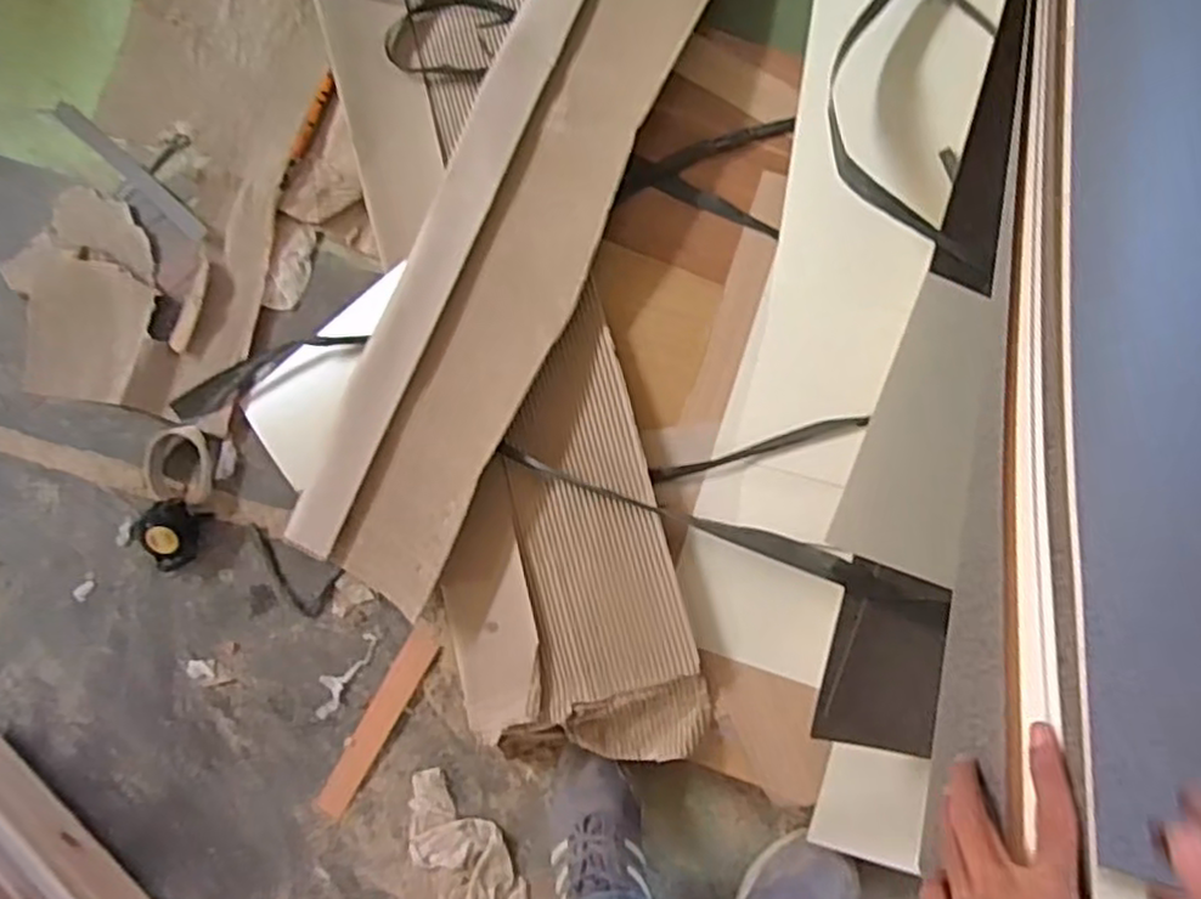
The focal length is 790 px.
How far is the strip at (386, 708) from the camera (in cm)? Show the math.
Endpoints: (434, 625), (325, 816)
Physical span ≈ 25.3 cm
Span in the image = √((434 − 325)² + (816 − 625)²) = 220 px
Depth = focal length × physical span ÷ span in the image = 790 × 25.3 ÷ 220 = 90.8 cm
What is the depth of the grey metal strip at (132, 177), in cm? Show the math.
Endpoints: (57, 103), (205, 237)
Physical span ≈ 23.8 cm
Span in the image = √((205 − 57)² + (237 − 103)²) = 200 px
Depth = focal length × physical span ÷ span in the image = 790 × 23.8 ÷ 200 = 94.0 cm
